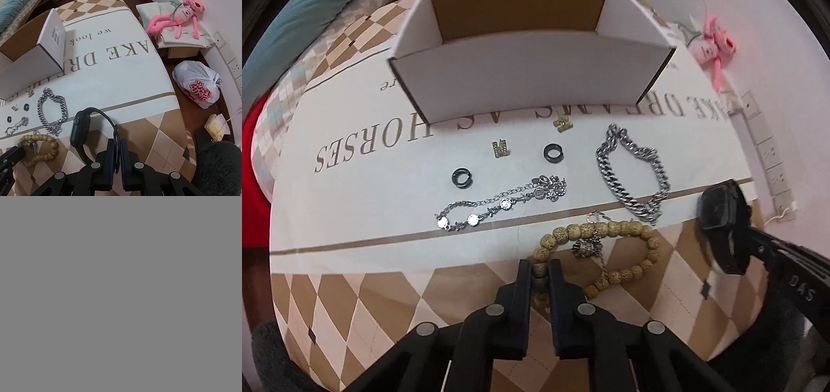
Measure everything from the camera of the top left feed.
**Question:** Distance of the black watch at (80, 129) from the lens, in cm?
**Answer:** Maybe 11.0 cm.

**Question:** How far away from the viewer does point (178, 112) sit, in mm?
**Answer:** 143 mm.

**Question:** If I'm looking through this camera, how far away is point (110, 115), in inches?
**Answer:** Estimated at 5.8 in.

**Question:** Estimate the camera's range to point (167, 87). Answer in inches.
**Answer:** It's 6.1 in away.

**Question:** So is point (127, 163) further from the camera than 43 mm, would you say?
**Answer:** Yes

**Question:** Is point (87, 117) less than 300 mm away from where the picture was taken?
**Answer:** Yes

